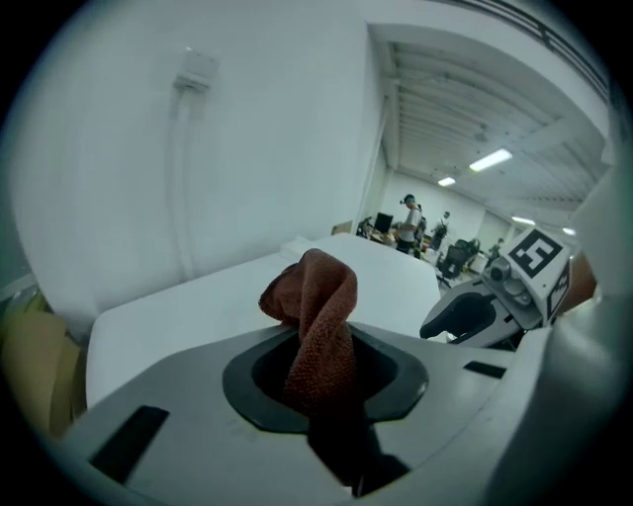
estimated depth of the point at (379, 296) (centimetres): 42.2
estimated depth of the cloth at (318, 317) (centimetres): 8.5
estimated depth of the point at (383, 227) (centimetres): 338.1
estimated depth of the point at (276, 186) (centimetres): 52.2
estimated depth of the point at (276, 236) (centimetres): 62.8
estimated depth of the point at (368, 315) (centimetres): 34.6
